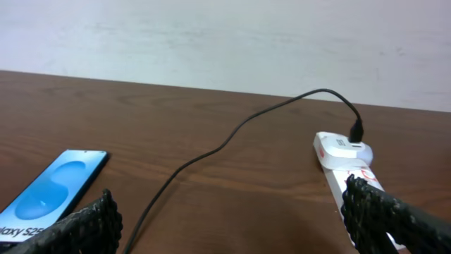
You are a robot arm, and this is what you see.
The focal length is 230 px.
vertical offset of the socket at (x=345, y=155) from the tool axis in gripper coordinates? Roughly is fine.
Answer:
down: 10 cm
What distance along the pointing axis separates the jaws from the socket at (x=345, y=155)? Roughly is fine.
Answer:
approx. 20 cm
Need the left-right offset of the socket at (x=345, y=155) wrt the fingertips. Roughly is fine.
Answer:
right: 17 cm
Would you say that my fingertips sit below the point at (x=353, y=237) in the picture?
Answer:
no
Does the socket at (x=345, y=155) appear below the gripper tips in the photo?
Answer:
no
